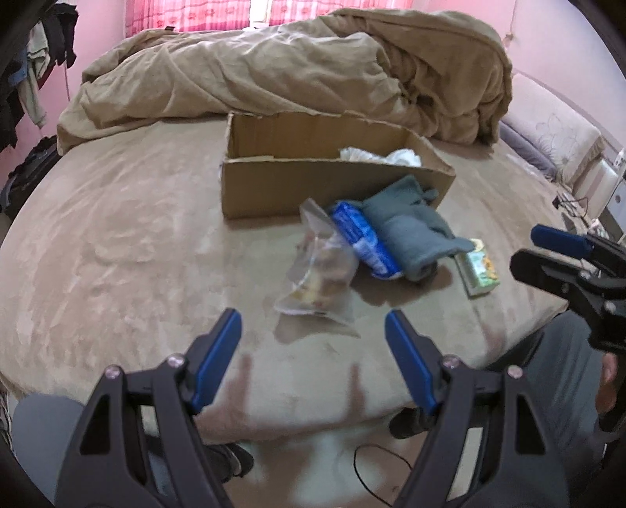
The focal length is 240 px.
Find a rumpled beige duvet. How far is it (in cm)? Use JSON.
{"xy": [313, 67], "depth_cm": 35.3}
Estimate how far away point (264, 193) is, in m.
0.207
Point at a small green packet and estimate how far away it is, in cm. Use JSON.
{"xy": [479, 270], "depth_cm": 21.4}
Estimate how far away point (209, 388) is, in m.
0.074
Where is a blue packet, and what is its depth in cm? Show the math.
Position in the image: (362, 238)
Endpoints: (337, 203), (391, 279)
Size in the image = √((391 − 337)² + (279 − 203)²) = 93 px
Physical size ≈ 7.4 cm
Depth = focal length × physical size / size in the image = 240 × 7.4 / 93 = 19.1 cm
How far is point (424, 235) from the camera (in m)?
0.178
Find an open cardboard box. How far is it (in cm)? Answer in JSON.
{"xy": [274, 188], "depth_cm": 20.4}
